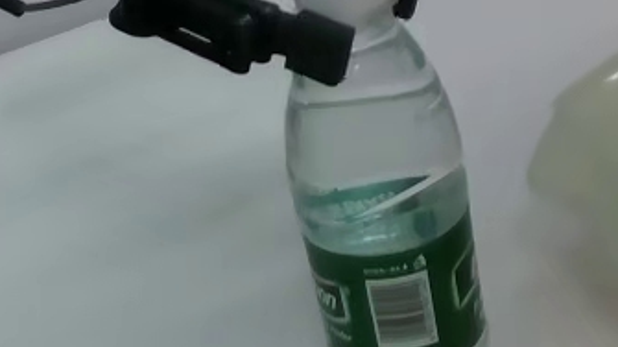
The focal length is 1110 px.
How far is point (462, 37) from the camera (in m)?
0.688
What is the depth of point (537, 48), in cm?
65.0
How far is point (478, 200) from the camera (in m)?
0.534
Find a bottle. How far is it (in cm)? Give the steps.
Pixel: (390, 244)
Opposite edges: (292, 193), (461, 163)
Apparent size = sqrt((461 - 292)**2 + (193 - 163)**2) = 172 px
Physical size ~ 5.7 cm
Depth = focal length * physical size / apparent size = 1110 * 5.7 / 172 = 36.8 cm
